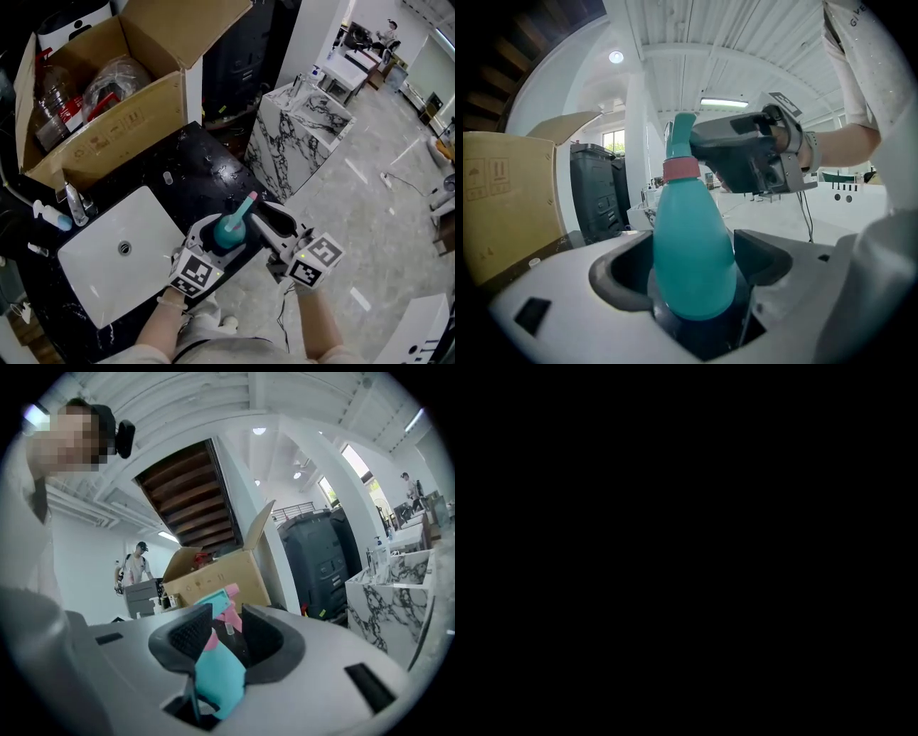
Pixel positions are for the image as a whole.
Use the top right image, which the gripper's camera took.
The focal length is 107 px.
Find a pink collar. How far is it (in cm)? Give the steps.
Pixel: (680, 170)
Edge pixels: (663, 171), (698, 165)
Apparent size = √((698 − 663)² + (171 − 165)²) = 36 px
True size ≈ 3.5 cm
Distance from the camera = focal length × true size / apparent size = 107 × 3.5 / 36 = 10.4 cm
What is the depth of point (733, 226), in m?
1.88
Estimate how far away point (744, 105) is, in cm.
208.2
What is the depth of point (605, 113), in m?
4.19
